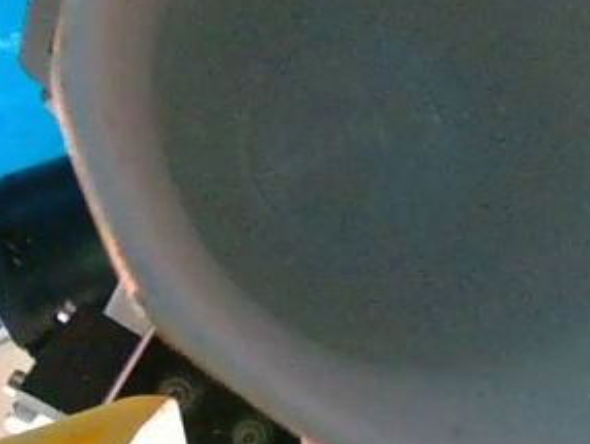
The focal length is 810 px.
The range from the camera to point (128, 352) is 18.2 cm.
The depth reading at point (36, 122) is 71.2 cm.
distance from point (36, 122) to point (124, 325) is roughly 56.9 cm
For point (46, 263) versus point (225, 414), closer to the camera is point (225, 414).
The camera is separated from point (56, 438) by 8.4 cm.
